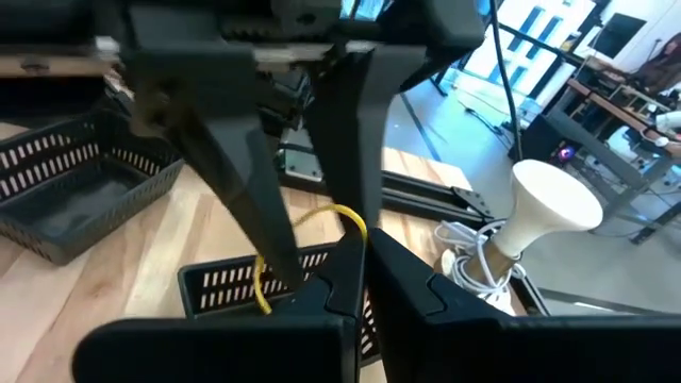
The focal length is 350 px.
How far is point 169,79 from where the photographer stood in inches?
3.52

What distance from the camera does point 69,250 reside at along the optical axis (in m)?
0.263

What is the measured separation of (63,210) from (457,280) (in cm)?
41.5

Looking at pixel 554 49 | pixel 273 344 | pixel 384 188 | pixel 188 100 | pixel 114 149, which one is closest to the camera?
pixel 273 344

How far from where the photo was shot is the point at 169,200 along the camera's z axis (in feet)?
1.206

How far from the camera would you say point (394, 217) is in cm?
49.5

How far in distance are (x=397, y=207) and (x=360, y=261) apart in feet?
1.412

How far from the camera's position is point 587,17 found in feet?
11.997

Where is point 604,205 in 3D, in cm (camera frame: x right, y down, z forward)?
(207.0, 12.6, 266.5)

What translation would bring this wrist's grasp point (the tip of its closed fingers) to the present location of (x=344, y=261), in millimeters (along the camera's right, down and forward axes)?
(-9, -2, -28)

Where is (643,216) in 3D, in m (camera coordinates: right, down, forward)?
(2.485, 0.219, 2.795)

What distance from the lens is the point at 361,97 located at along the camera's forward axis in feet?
0.414

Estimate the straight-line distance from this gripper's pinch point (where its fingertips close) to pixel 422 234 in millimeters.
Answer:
399

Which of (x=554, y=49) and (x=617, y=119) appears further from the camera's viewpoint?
(x=554, y=49)

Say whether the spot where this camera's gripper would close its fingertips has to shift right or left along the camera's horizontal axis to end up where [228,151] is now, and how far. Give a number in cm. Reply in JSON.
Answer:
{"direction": "left", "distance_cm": 4.3}

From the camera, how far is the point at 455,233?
47.7cm

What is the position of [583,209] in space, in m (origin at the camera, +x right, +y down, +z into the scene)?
(0.238, 0.019, 0.333)

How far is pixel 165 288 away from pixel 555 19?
15.982 feet

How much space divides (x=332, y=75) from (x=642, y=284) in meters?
3.130

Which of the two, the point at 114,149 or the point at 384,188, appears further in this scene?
the point at 384,188

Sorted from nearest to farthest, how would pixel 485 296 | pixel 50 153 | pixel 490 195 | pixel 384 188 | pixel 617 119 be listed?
pixel 50 153 < pixel 485 296 < pixel 384 188 < pixel 490 195 < pixel 617 119

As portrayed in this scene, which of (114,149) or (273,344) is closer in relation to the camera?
(273,344)

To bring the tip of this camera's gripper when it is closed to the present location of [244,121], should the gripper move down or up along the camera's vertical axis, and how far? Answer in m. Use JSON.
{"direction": "up", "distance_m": 0.039}

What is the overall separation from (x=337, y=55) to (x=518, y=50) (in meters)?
4.859

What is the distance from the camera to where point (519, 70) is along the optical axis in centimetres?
416.9

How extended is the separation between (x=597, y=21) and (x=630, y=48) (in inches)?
18.42

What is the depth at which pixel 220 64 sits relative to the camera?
9.1 cm
